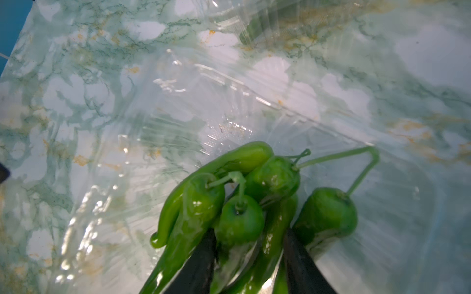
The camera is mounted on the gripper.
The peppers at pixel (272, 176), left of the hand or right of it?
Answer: right
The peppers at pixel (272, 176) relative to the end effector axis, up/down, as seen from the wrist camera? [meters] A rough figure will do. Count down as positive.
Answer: -0.03
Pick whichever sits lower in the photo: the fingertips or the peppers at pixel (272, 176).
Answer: the fingertips
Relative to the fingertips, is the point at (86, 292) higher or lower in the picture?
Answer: lower
